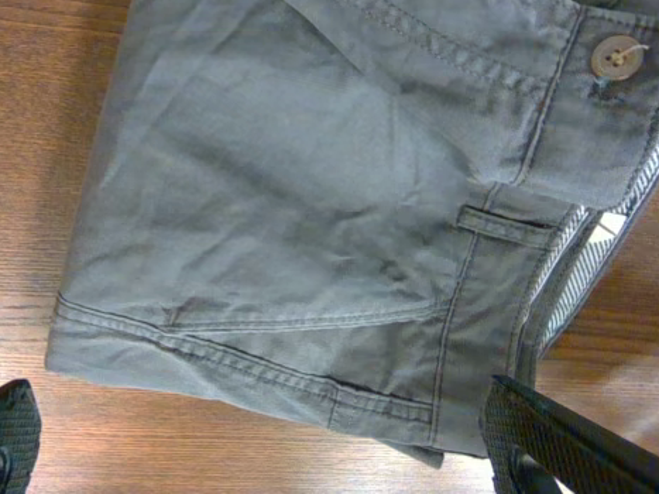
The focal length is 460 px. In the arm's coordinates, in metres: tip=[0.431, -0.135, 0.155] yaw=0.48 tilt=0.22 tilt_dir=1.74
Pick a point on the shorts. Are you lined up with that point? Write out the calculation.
Shorts: pixel (321, 196)
Where the gripper would land: (243, 240)
Offset right in the picture ≈ 0.037 m
Offset up in the picture ≈ 0.022 m
Picture right, in the arm's axes = (cos(yaw), sin(yaw)) = (cos(0.48), sin(0.48)) = (0.887, 0.462)
Picture up, in the arm's axes = (-sin(yaw), cos(yaw)) = (-0.462, 0.887)
Move = offset right × picture right + offset up × picture up = 0.037 × (0.887, 0.462) + 0.022 × (-0.462, 0.887) = (0.023, 0.037) m
New position = tip + move = (0.431, -0.135) + (0.023, 0.037) = (0.454, -0.098) m
Distance to move = √(0.023² + 0.037²) = 0.044 m
Lined up (within 0.02 m)? 0.044 ≥ 0.02, so no
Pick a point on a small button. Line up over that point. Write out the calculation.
Small button: pixel (615, 54)
Where the gripper would land: (243, 240)
Offset right in the picture ≈ 0.132 m
Offset up in the picture ≈ 0.082 m
Picture right, in the arm's axes = (cos(yaw), sin(yaw)) = (cos(0.48), sin(0.48)) = (0.887, 0.462)
Picture up, in the arm's axes = (-sin(yaw), cos(yaw)) = (-0.462, 0.887)
Move = offset right × picture right + offset up × picture up = 0.132 × (0.887, 0.462) + 0.082 × (-0.462, 0.887) = (0.079, 0.134) m
New position = tip + move = (0.431, -0.135) + (0.079, 0.134) = (0.510, -0.001) m
Distance to move = √(0.079² + 0.134²) = 0.156 m
Lined up already (within 0.02 m)? 0.156 ≥ 0.02, so no
